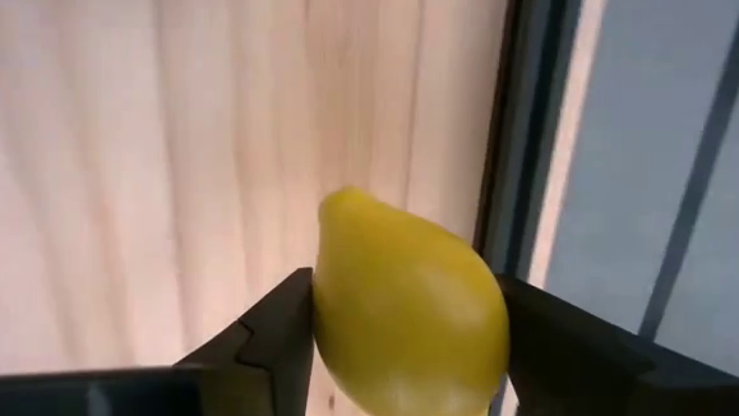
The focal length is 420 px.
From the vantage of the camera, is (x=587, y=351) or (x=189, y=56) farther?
(x=189, y=56)

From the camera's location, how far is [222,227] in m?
0.18

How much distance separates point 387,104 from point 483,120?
0.141 ft

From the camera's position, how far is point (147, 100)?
158mm

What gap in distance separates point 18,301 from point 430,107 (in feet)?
0.63

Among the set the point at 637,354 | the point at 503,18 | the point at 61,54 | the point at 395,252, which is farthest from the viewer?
the point at 503,18

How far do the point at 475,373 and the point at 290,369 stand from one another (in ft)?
0.13

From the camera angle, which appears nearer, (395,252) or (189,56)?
(395,252)

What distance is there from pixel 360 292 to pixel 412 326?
0.01m

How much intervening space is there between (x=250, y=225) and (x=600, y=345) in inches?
5.62

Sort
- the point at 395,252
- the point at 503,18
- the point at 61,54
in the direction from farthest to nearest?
the point at 503,18 > the point at 61,54 > the point at 395,252

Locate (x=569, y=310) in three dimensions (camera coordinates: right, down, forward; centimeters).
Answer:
(4.0, 2.1, 8.4)

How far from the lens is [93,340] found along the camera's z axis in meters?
0.18

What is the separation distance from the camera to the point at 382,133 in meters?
0.18

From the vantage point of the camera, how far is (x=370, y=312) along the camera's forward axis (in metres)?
0.09

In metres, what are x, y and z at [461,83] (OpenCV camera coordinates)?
(0.038, -0.052, 0.176)

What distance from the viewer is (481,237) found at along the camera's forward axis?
0.653 feet

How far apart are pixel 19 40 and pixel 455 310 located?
17.3cm

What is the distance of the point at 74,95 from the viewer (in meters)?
0.15

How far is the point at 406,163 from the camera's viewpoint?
0.18m

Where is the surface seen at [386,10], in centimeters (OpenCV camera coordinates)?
(0.6, -7.6, 16.3)

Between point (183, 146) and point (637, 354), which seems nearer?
point (637, 354)

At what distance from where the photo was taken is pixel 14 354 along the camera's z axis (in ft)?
0.58
